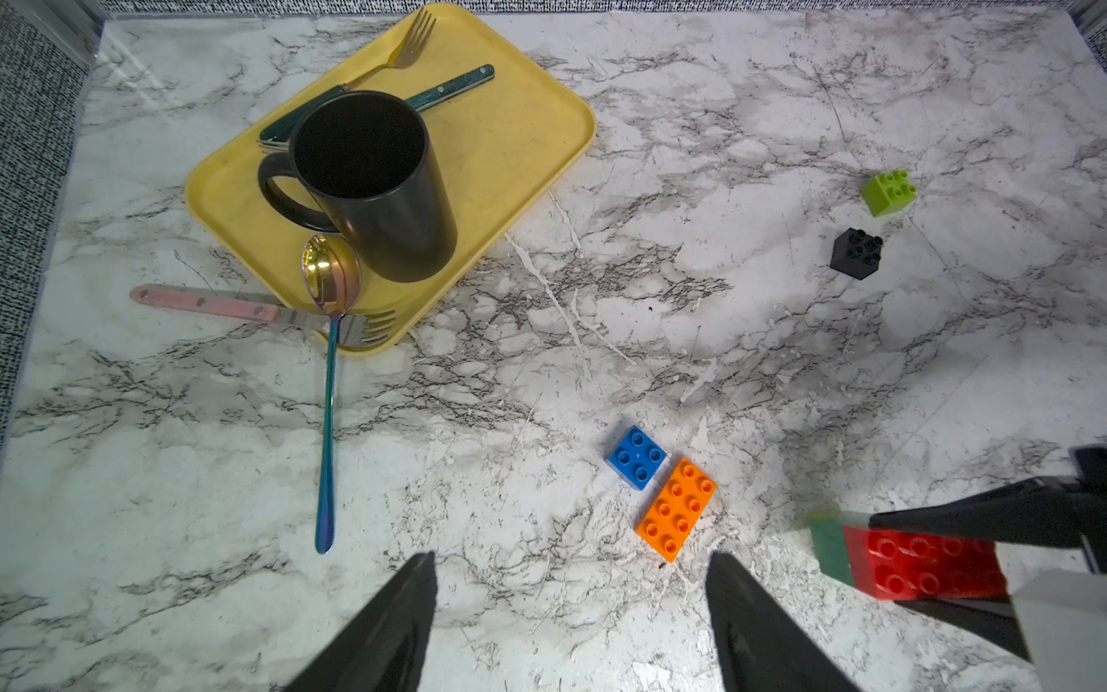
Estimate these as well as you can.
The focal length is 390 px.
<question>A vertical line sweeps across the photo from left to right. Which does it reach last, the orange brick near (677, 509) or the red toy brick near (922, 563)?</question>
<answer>the red toy brick</answer>
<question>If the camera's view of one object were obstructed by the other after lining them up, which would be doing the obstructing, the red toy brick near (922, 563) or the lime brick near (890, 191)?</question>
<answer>the red toy brick</answer>
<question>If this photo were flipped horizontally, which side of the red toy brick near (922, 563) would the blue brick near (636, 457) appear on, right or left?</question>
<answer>right</answer>
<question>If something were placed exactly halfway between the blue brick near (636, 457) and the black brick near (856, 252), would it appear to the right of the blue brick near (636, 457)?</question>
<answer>yes</answer>
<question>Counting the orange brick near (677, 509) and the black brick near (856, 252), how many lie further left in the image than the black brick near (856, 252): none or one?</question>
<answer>one</answer>
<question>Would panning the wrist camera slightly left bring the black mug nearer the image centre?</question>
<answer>yes</answer>
